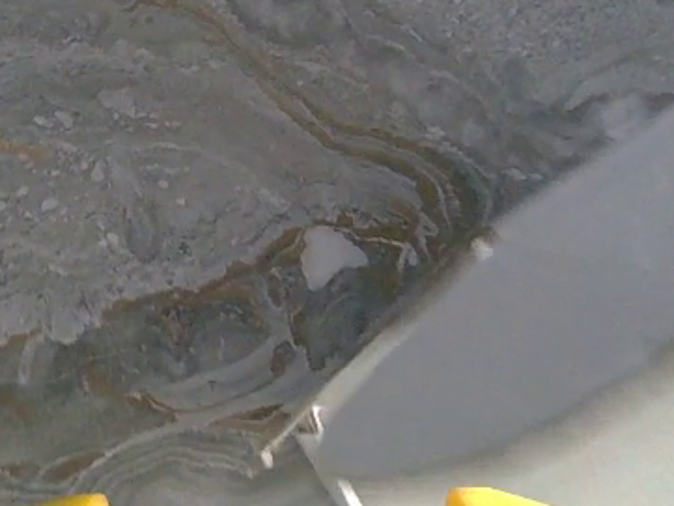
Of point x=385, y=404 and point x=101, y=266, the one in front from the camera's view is point x=101, y=266.
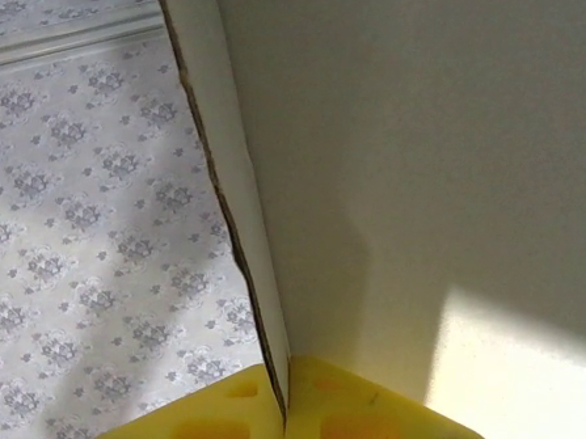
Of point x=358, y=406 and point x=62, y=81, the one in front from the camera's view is point x=358, y=406.
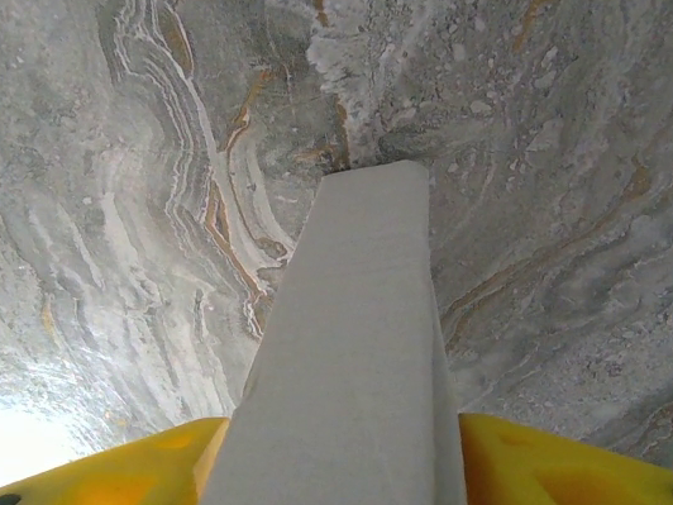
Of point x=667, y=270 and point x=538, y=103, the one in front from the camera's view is point x=538, y=103.
